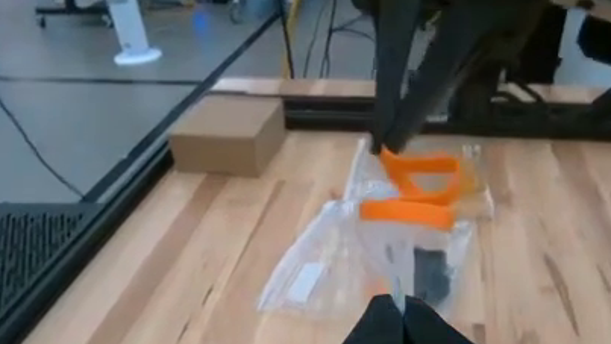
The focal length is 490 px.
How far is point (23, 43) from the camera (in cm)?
367.2
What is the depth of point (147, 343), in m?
0.380
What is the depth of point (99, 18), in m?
4.098
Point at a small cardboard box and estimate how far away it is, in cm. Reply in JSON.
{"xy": [226, 137], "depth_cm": 54.7}
